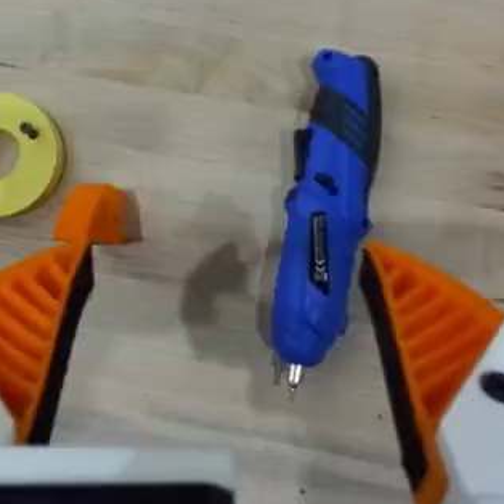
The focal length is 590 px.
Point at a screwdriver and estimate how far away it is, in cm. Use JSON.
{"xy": [331, 204], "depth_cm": 36.4}
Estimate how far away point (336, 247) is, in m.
0.362
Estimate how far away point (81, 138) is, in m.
0.424
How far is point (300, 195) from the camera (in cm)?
37.0
